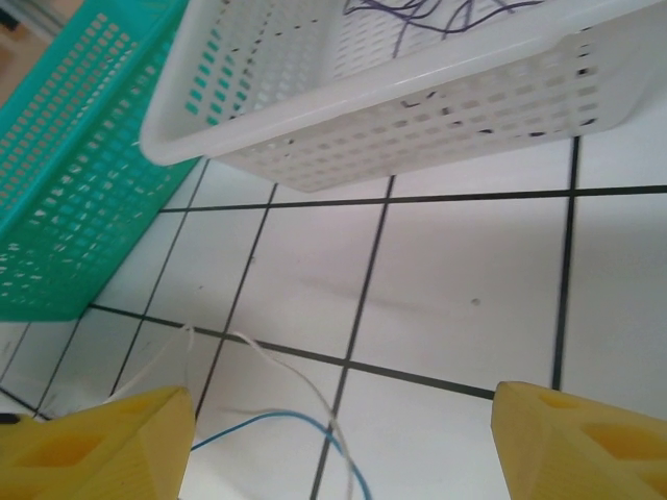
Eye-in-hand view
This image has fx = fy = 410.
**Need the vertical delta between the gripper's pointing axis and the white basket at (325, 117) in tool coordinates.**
Roughly 2.0 inches up.

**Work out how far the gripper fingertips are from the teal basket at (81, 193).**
approx 12.3 inches

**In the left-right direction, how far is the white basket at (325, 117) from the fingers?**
Looks like 0.2 inches to the left.

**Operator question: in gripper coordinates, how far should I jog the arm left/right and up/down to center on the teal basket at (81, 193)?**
Move 7.9 inches to the left and 1.1 inches down.

